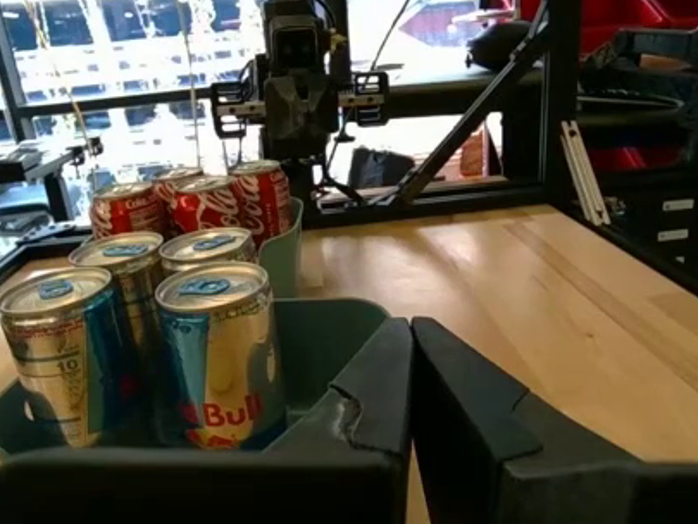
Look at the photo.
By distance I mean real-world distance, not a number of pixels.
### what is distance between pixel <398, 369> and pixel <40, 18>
approx. 393.8 cm

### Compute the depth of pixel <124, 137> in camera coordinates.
approx. 345.0 cm

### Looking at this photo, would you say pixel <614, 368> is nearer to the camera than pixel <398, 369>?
no

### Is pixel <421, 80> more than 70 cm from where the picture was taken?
yes

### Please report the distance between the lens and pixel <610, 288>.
approx. 54.5 cm

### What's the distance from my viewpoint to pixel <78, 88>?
approx. 335.9 cm

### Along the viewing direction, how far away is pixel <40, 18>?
approx. 323.4 cm

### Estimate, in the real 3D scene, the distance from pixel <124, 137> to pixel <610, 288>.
approx. 344.3 cm

